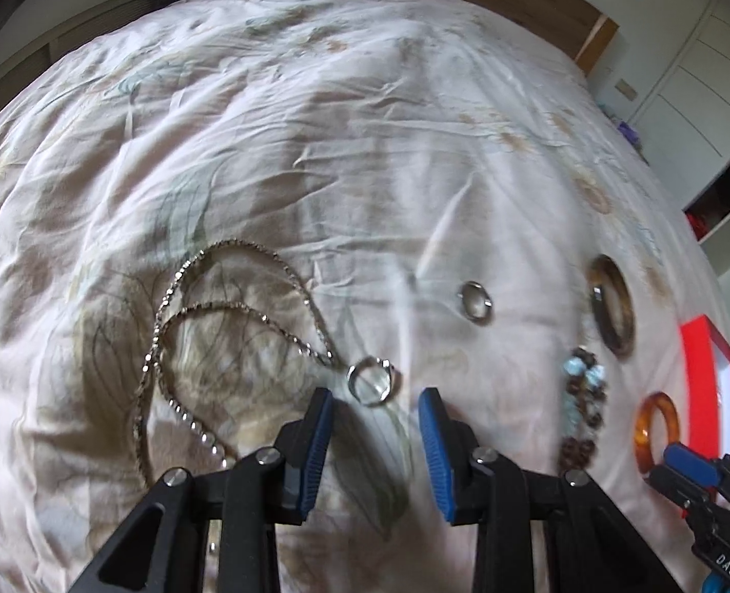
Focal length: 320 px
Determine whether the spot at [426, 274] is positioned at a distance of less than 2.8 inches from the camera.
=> no
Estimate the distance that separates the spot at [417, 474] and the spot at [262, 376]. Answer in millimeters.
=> roughly 73 millimeters
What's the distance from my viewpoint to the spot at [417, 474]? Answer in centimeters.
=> roughly 11.1 centimeters
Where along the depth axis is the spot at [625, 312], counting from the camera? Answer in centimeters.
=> roughly 19.4 centimeters
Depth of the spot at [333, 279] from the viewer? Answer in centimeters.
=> roughly 14.0 centimeters
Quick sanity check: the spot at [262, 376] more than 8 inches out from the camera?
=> no
